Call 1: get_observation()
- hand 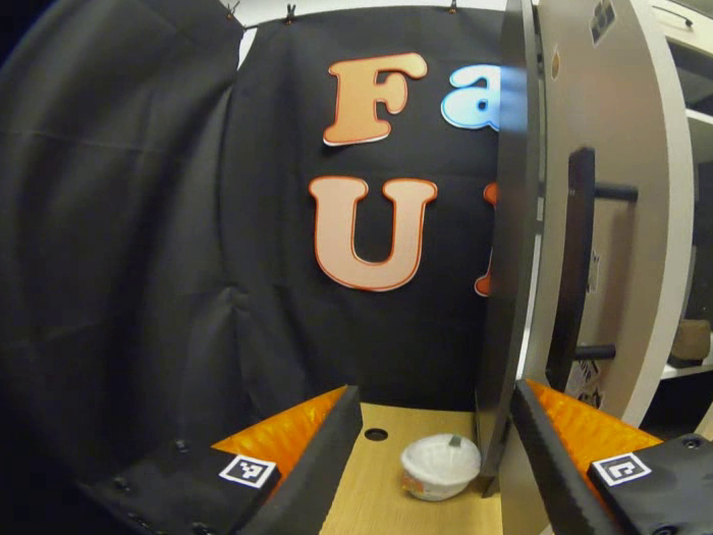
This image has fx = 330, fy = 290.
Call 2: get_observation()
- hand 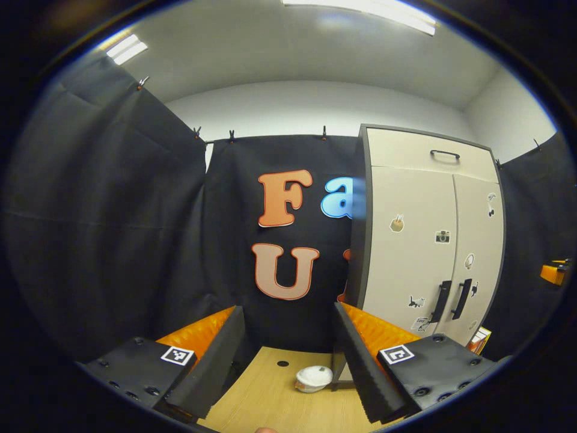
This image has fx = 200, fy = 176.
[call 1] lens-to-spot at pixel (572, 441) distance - 8 centimeters
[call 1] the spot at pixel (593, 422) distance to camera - 8 centimeters
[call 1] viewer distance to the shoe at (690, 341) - 28 centimeters
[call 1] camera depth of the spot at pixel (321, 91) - 77 centimeters
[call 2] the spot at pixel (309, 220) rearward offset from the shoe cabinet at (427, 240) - 49 centimeters
